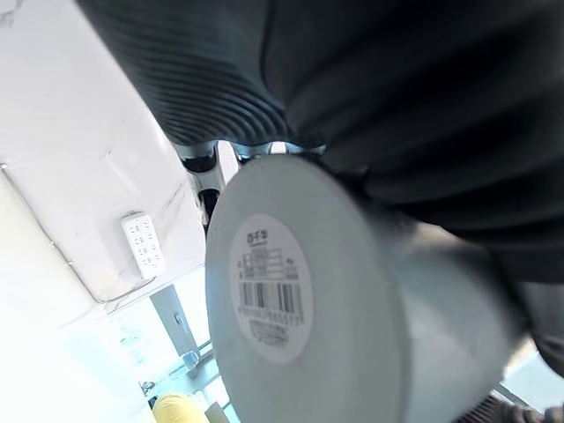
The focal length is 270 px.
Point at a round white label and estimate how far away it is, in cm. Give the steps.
Pixel: (269, 272)
Opposite edges: (266, 215), (276, 362)
Size in pixels = √((276 − 266)² + (362 − 215)²) = 147 px
True size ≈ 4.2 cm
Depth = focal length × true size / size in pixels = 270 × 4.2 / 147 = 7.7 cm
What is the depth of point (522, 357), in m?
0.07
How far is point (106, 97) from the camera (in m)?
0.54
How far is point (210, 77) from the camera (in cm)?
7.0
